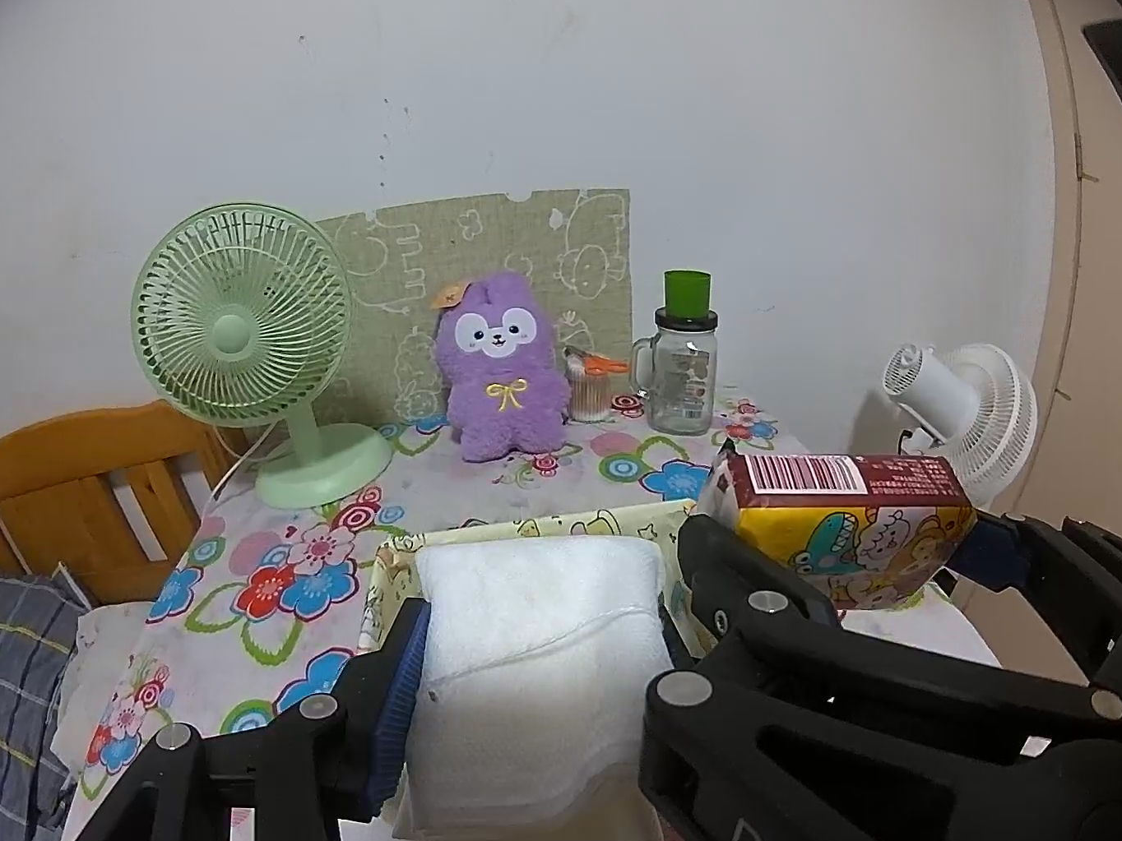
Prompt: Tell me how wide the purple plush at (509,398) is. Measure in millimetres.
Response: About 120 millimetres.

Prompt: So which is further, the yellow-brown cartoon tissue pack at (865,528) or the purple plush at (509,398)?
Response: I think the purple plush.

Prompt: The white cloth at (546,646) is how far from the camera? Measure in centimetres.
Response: About 9.9 centimetres from the camera.

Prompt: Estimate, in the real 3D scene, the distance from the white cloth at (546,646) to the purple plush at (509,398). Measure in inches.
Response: Looks like 17.8 inches.

